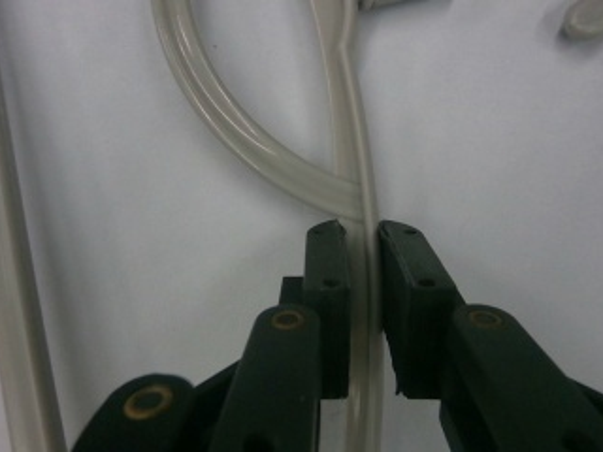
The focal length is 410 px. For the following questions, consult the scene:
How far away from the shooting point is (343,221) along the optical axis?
93mm

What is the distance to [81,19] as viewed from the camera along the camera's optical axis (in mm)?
119

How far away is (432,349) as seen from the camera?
0.240 ft

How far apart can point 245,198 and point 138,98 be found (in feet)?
0.14

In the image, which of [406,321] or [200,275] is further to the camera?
[200,275]

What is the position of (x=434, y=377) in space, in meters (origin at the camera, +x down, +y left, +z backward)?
(0.028, -0.025, -0.074)

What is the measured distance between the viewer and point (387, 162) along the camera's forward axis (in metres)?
0.11

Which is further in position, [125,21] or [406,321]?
[125,21]

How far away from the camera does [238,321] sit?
110mm

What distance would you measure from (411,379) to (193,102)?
0.266 feet

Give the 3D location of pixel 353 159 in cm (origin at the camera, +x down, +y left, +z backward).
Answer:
(-1.6, -1.3, -10.0)

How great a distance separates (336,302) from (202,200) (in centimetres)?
5.6

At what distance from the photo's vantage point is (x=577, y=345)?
0.10 m

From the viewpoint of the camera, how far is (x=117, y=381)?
4.33 inches

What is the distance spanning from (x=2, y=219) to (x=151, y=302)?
3.8 cm

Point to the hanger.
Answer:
(366, 279)

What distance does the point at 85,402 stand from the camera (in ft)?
0.33
